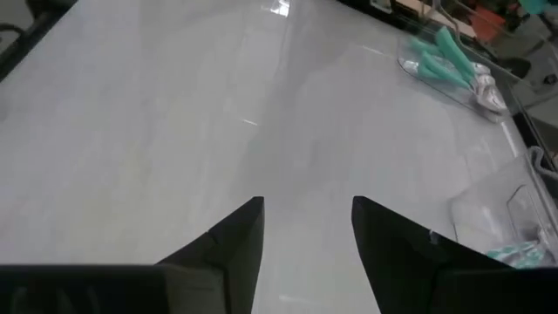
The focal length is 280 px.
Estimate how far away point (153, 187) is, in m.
0.238
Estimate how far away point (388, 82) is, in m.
0.451
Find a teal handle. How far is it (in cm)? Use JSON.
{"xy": [448, 47], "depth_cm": 52.3}
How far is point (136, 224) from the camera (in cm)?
21.9
